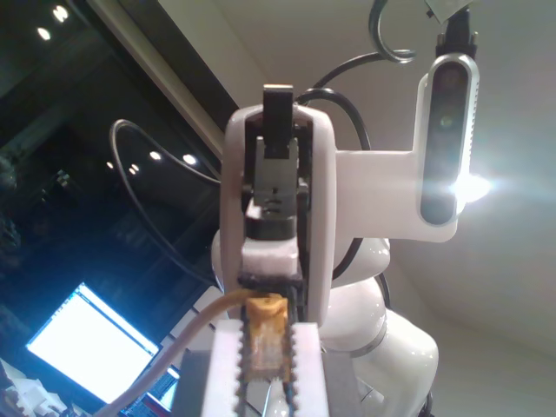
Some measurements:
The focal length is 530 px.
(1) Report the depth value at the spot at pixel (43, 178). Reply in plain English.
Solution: About 2.35 metres from the camera.
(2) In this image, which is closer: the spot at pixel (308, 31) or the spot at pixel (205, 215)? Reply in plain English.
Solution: It looks like the spot at pixel (308, 31) is nearer.
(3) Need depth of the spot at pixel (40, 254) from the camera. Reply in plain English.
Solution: It's about 2.34 metres away.
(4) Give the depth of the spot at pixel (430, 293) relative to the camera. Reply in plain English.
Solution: Around 3.00 metres.
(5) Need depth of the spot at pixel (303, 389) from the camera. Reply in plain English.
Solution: The depth is 0.11 metres.
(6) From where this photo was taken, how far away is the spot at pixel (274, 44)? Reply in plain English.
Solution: It's about 2.20 metres away.
